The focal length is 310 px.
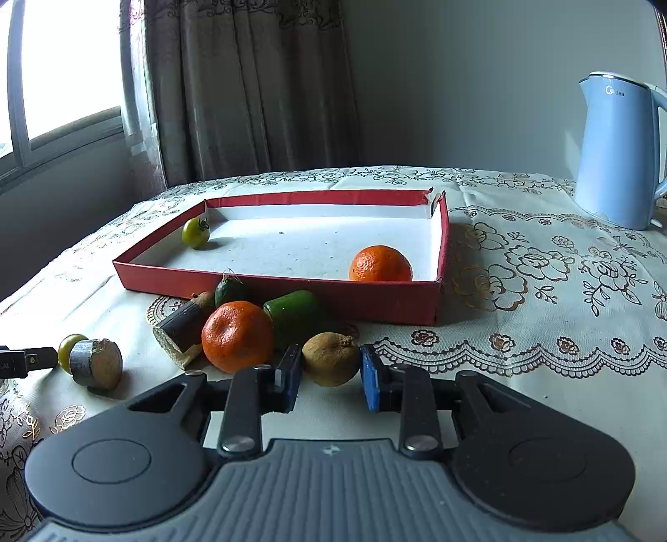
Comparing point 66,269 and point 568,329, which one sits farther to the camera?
point 66,269

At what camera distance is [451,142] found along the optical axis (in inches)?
39.23

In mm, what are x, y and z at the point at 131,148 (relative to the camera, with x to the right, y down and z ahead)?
(-581, -376, 719)

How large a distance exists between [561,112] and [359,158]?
33.70 inches

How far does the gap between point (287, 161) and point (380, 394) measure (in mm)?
1015

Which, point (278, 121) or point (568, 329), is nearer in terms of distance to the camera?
point (568, 329)

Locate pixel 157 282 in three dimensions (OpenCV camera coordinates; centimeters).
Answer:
(-15.6, 0.4, 25.1)

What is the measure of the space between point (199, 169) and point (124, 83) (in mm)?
376

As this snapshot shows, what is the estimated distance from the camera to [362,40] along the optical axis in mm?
998

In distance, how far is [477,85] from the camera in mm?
826

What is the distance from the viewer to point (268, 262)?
11.64 inches

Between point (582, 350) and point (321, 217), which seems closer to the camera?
point (582, 350)

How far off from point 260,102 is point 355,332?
902 mm

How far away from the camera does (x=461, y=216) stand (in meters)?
0.347

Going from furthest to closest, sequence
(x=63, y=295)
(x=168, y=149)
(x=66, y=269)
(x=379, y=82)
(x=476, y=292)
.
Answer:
(x=379, y=82)
(x=168, y=149)
(x=66, y=269)
(x=63, y=295)
(x=476, y=292)

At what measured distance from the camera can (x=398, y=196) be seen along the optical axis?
341 mm

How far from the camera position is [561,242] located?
27.9 cm

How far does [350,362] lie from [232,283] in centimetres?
11.1

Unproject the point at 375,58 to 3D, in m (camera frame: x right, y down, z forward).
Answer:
(0.181, -0.870, 1.014)

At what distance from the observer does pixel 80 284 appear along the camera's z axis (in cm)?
31.4

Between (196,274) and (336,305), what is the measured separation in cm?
11.2

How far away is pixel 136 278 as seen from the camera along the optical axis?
0.855 ft

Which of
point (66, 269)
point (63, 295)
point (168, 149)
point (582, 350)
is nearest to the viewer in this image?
point (582, 350)
